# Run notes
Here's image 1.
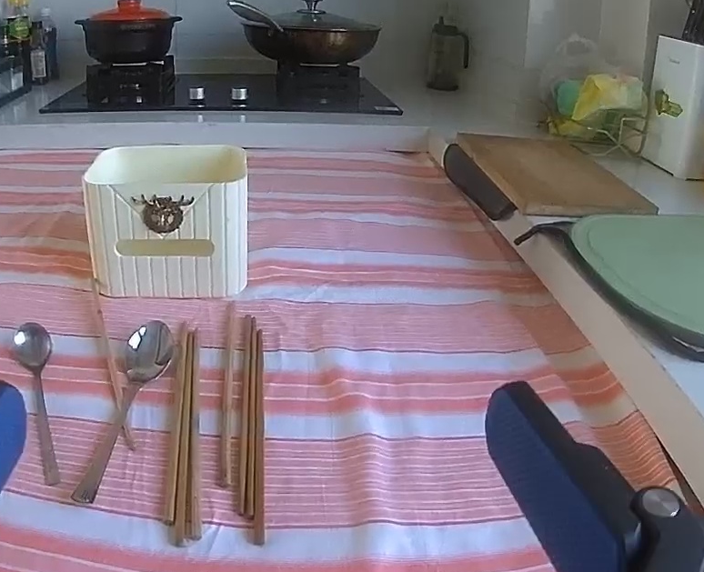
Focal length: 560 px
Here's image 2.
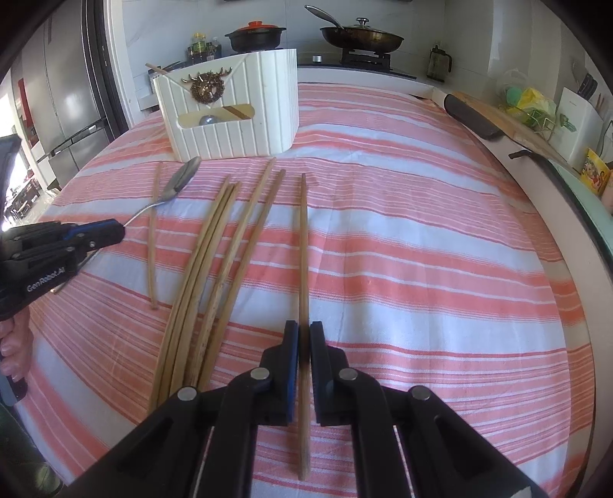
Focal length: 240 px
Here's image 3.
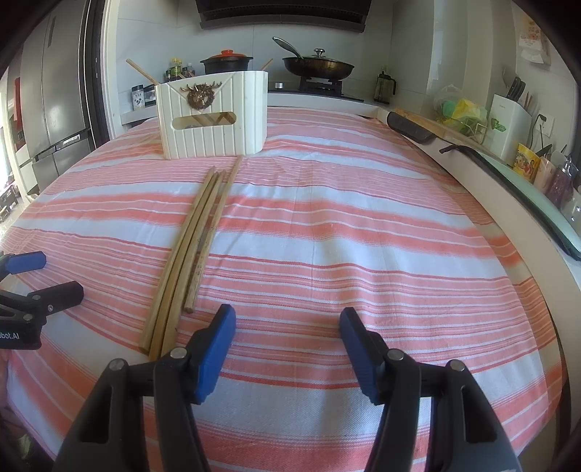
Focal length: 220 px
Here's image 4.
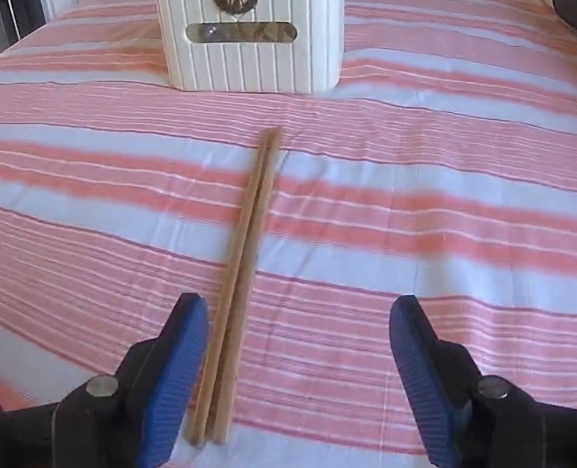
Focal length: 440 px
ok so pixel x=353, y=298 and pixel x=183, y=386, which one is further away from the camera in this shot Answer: Pixel x=353, y=298
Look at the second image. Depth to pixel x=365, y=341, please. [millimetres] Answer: 122 mm
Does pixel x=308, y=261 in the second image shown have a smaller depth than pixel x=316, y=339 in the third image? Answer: No
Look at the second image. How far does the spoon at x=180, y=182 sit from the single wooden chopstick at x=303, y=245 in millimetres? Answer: 153 mm
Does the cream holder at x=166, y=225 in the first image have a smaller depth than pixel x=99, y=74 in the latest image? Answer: No
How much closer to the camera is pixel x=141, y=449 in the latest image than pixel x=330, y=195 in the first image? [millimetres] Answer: 748 mm
